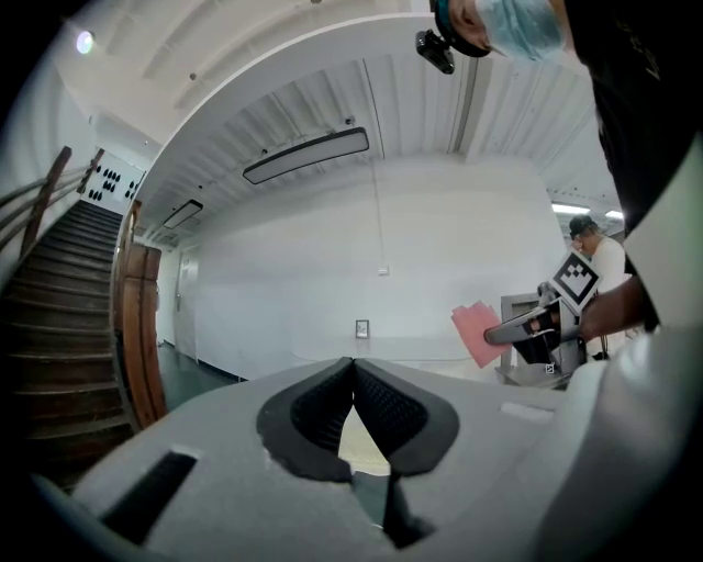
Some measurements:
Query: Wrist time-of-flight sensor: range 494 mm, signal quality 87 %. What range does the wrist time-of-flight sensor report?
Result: 494 mm
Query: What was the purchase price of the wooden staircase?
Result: The photo cannot show what the staircase cost.
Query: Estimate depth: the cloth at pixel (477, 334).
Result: 0.8 ft
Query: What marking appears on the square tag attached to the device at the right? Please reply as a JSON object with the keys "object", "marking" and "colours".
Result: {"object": "square tag", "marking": "blocky grid pattern resembling a fiducial marker", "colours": ["black", "white"]}
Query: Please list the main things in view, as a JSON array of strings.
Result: ["staircase", "wooden post", "handrail", "white wall", "ceiling lights", "gripper with dark jaws", "second gripper device", "pink item", "square black-and-white marker", "person wearing a face mask", "person wearing a dark cap"]
